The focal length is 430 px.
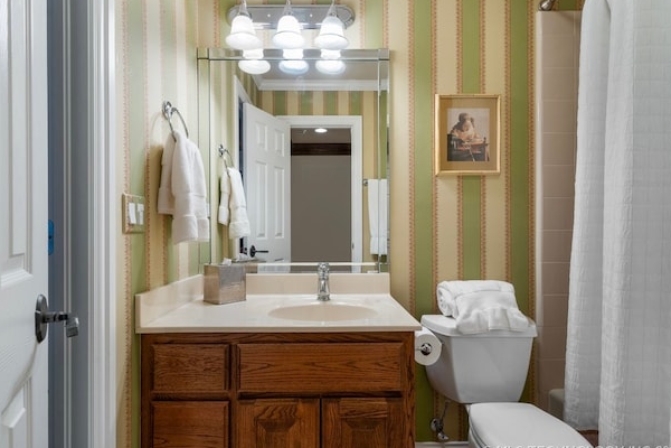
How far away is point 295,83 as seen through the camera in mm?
1922

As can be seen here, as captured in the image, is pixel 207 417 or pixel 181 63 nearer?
pixel 207 417

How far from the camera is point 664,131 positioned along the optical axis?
4.10ft

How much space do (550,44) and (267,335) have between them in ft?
5.68

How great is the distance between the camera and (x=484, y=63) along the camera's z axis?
6.39 feet

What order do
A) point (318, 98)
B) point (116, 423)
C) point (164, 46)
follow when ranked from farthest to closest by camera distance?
point (318, 98), point (164, 46), point (116, 423)

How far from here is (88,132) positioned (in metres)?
1.05

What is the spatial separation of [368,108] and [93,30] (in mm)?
1155

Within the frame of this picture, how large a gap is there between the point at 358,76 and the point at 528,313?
1.32 meters

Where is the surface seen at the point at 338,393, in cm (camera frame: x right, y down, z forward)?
(1, 53, 134)

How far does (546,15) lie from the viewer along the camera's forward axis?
1913mm

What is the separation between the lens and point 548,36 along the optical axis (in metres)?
1.91

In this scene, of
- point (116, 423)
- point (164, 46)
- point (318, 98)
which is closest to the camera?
point (116, 423)

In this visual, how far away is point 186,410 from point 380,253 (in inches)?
39.9

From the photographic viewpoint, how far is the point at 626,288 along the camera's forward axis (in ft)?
4.16

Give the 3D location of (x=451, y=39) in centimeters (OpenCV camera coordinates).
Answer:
(52, -83, 194)

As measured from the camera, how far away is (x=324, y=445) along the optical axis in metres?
1.34

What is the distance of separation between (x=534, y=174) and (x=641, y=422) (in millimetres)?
1061

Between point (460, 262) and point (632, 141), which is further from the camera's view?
point (460, 262)

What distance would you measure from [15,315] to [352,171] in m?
1.45

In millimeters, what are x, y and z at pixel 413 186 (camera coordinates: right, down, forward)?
(353, -170, 1951)

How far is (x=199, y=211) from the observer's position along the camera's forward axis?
1.53 metres

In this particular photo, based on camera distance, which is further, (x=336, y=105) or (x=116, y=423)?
(x=336, y=105)
